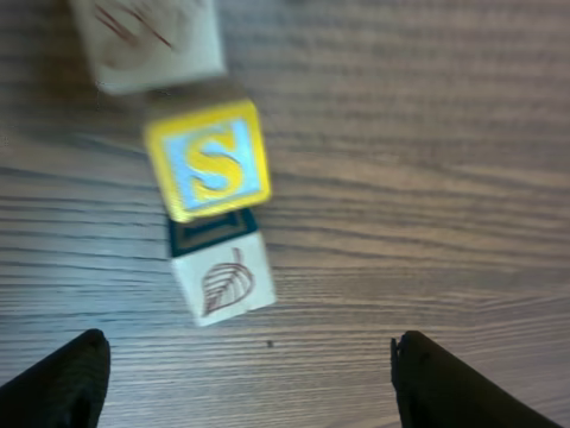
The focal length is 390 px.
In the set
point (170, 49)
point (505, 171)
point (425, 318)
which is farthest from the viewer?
point (425, 318)

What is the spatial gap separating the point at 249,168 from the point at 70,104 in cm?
6.0

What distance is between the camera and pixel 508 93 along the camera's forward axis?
0.162 m

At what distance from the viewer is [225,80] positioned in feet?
0.407

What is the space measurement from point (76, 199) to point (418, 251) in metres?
0.148

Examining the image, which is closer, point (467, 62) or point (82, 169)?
point (82, 169)

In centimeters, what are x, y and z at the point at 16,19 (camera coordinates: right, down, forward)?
(-7.5, -5.4, 9.9)

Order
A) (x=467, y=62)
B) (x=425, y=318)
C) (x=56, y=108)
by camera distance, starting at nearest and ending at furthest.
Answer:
(x=56, y=108) → (x=467, y=62) → (x=425, y=318)

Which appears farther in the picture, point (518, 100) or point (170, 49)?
point (518, 100)

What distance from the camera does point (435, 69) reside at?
0.146 metres

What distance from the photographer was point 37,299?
13.9 cm

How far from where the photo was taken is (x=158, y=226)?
5.54 inches

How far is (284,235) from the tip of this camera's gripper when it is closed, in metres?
0.070

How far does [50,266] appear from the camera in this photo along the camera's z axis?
0.442 ft

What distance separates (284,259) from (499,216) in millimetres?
107

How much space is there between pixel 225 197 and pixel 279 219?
4.8 centimetres

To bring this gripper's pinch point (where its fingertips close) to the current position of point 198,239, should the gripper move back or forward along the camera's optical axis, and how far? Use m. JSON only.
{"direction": "forward", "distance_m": 0.028}

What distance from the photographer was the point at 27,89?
0.353ft

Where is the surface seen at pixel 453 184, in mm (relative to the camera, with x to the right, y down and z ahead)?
(72, -13, 174)

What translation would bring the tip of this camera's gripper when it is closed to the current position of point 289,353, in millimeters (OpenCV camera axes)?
(12, 36, 99)

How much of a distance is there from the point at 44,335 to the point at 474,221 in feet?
0.641

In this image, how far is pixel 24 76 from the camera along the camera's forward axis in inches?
4.17

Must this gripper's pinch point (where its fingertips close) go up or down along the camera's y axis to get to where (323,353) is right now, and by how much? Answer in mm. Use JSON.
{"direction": "down", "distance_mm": 38}

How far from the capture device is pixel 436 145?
162 mm

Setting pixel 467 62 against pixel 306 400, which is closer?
pixel 467 62

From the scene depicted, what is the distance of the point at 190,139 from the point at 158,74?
1.8 centimetres

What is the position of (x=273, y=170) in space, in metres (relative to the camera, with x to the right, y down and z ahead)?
(-0.005, -0.016, 0.144)
